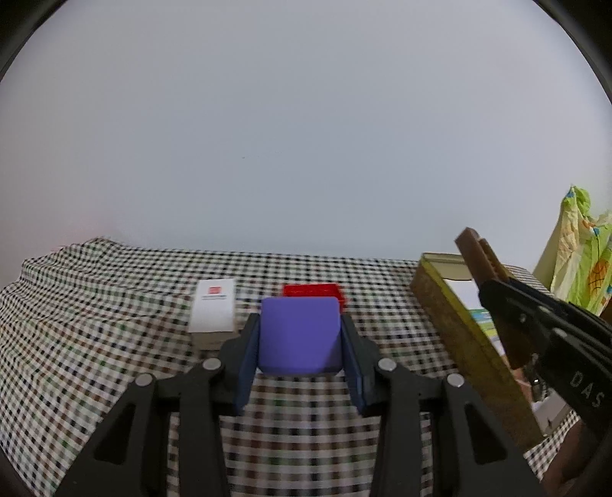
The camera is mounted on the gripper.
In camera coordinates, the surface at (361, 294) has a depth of 11.1 inches.
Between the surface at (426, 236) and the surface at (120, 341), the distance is 18.1 inches.
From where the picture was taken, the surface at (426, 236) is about 14.5 inches away.
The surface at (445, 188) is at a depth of 12.7 inches.
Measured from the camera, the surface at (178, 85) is 8.9 inches away.
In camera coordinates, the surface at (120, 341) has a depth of 6.6 inches.
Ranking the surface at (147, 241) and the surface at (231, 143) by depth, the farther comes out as the surface at (147, 241).
